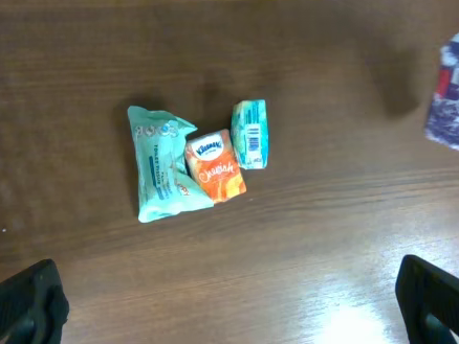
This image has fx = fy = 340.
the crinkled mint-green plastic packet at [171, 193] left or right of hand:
left
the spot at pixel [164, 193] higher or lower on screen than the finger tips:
higher
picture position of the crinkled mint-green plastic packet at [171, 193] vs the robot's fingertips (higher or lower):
higher
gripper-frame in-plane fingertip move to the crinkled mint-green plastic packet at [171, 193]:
left: 63 mm, down: 119 mm
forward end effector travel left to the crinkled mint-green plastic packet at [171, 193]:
230 mm
